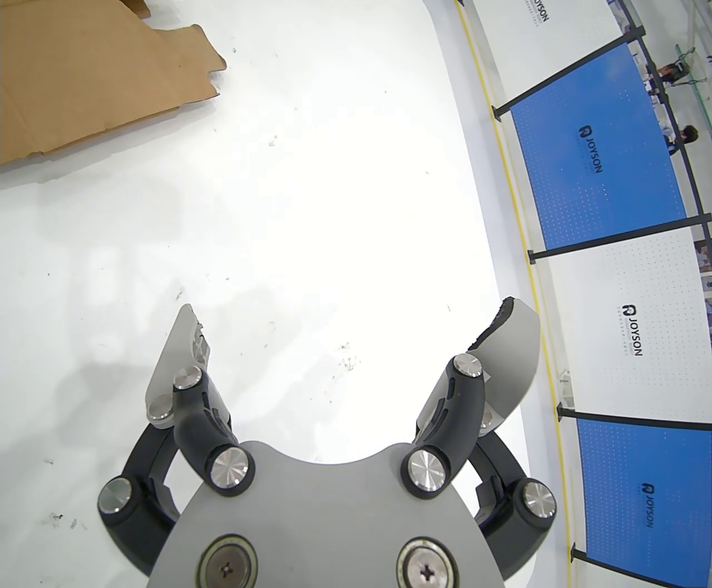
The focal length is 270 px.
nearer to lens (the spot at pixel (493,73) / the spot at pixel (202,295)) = the spot at pixel (202,295)
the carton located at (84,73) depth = 13.5 cm
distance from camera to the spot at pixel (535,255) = 236.3 cm
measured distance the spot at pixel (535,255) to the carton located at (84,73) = 304.5 cm
